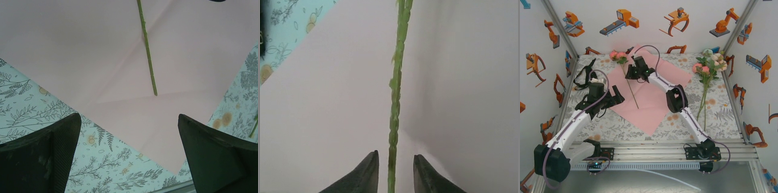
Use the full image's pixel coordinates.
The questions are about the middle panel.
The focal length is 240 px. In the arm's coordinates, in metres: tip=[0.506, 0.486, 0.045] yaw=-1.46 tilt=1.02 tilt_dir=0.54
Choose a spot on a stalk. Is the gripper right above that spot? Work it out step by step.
Stalk: pixel (394, 104)
Where the gripper would land: (411, 156)
Gap right in the image ≈ -0.010 m
Gap up in the image ≈ 0.035 m
Image right, in the arm's axes = (cos(yaw), sin(yaw)) = (cos(-1.46), sin(-1.46)) = (0.111, -0.994)
Image up, in the arm's axes = (-sin(yaw), cos(yaw)) = (0.994, 0.111)
Move = gap right × image right + gap up × image up = -0.010 × (0.111, -0.994) + 0.035 × (0.994, 0.111) = (0.034, 0.014) m
Goal = tip + move = (0.506, 0.486) + (0.034, 0.014) = (0.540, 0.500) m
Distance to move = √(0.034² + 0.014²) = 0.037 m
Lined up (within 0.02 m)? 0.037 ≥ 0.02, so no
